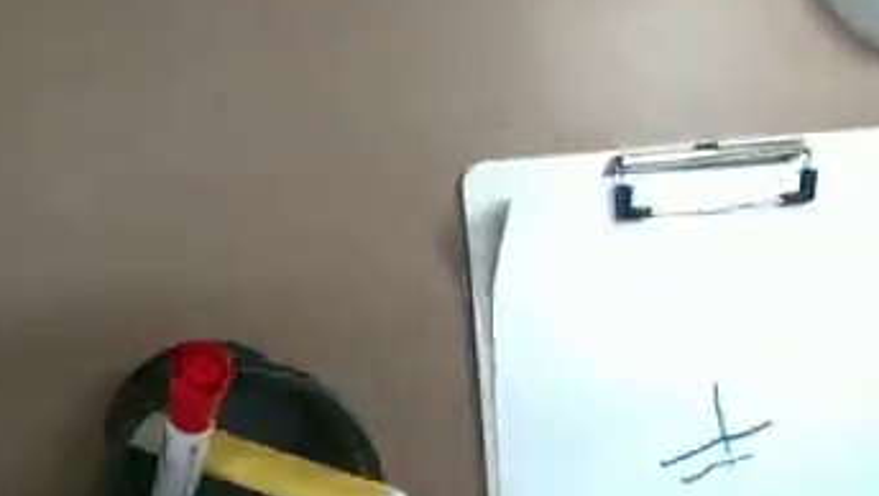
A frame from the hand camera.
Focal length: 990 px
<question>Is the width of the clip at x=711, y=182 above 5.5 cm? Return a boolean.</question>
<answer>false</answer>
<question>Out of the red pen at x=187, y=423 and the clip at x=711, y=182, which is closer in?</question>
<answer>red pen</answer>
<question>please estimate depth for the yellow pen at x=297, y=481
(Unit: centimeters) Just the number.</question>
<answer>31.1</answer>
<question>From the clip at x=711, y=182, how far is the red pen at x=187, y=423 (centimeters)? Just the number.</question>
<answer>26.5</answer>
